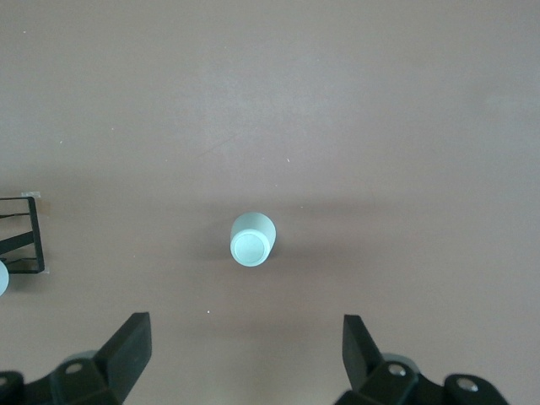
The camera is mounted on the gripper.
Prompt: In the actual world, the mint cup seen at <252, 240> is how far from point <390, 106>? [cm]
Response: 30.0

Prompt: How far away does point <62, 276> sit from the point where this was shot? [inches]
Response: 22.1

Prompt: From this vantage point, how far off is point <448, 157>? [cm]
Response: 52.6

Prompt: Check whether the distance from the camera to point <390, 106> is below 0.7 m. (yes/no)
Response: Yes.

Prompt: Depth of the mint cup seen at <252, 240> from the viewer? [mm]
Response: 461

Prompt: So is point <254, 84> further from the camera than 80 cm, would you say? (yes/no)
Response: No.

